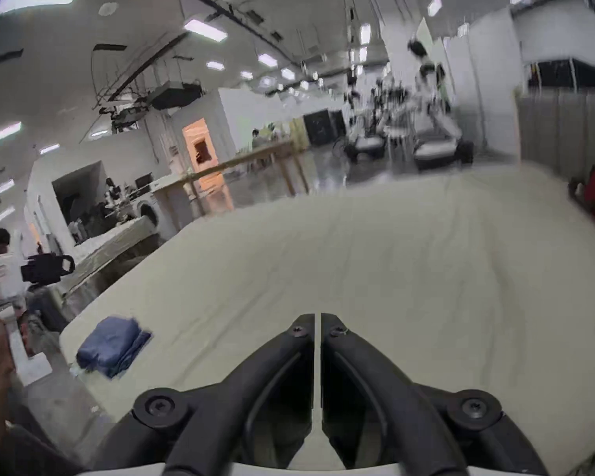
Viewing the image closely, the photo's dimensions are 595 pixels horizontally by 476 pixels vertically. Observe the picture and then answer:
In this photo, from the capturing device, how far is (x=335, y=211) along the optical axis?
0.834 metres

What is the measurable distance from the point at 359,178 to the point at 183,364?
2.862 meters

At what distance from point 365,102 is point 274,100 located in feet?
18.083

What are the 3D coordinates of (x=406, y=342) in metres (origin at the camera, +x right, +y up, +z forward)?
(0.163, -0.163, 0.293)

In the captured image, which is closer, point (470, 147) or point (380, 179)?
point (470, 147)

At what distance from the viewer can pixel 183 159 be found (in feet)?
23.539

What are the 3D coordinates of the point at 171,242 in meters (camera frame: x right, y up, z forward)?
(-0.723, -0.037, 1.159)

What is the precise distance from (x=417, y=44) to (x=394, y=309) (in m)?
2.650

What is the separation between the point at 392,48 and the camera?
370.7cm

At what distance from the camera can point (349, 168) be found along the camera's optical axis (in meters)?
3.563

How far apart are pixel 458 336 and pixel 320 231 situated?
1.683 ft

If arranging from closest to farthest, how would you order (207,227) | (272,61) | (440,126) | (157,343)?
1. (157,343)
2. (207,227)
3. (440,126)
4. (272,61)

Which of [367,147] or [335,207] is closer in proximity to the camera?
[335,207]

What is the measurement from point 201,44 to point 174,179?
649.5 cm

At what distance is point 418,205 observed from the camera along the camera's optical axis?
2.168 ft

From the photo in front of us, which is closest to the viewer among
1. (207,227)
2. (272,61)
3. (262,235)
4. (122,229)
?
(262,235)

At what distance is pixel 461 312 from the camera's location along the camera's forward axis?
0.949 feet

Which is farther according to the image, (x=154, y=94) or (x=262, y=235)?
(x=154, y=94)

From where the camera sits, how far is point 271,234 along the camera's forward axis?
2.703ft

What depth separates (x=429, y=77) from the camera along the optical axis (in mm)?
1548

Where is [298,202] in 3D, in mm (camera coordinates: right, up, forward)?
(4, 176, 1081)

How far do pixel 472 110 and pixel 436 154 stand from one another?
1.524 meters

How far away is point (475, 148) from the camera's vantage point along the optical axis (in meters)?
2.426
